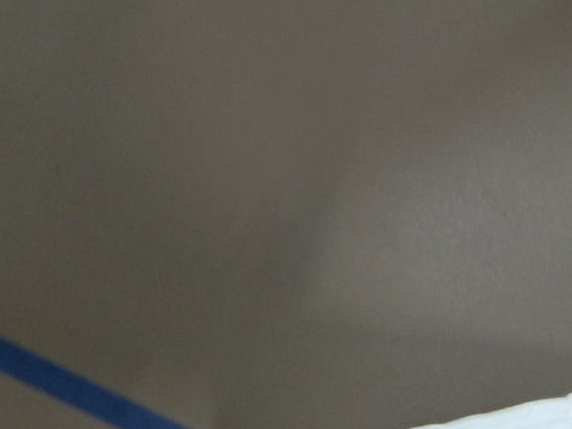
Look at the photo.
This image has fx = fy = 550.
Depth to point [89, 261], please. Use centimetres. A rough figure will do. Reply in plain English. Somewhere near 20 cm.
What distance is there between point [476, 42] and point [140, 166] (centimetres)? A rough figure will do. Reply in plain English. My estimate is 17 cm.
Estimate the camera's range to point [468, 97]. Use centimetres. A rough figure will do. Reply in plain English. Point [468, 97] sits about 26 cm away.
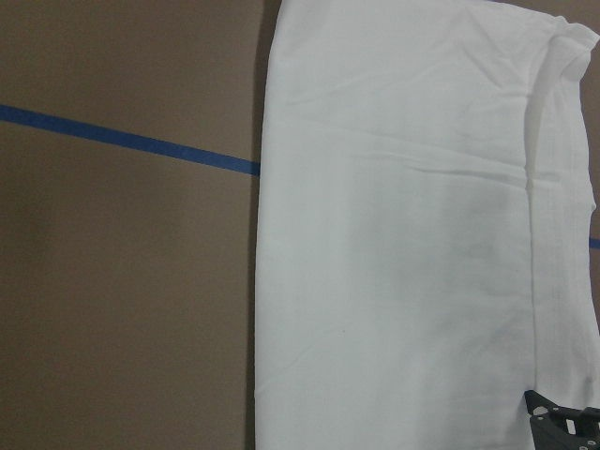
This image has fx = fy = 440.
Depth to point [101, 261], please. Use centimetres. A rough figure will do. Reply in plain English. Somewhere near 28 cm.
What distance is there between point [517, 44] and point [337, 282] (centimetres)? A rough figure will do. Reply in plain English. My estimate is 30 cm.
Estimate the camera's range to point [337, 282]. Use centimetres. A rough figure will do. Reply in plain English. Point [337, 282] sits about 33 cm away.
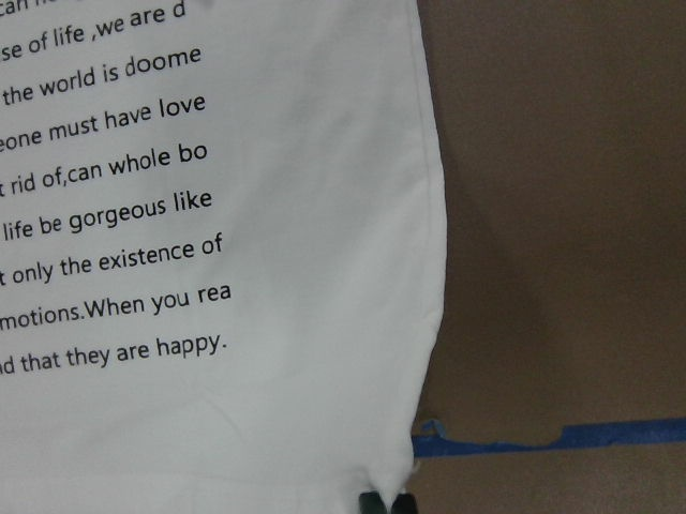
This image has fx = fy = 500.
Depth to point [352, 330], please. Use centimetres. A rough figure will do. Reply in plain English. Somewhere near 22 cm.
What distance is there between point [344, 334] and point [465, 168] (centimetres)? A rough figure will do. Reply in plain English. My estimate is 9 cm.
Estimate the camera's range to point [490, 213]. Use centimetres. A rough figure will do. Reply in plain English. Point [490, 213] sits about 22 cm away.
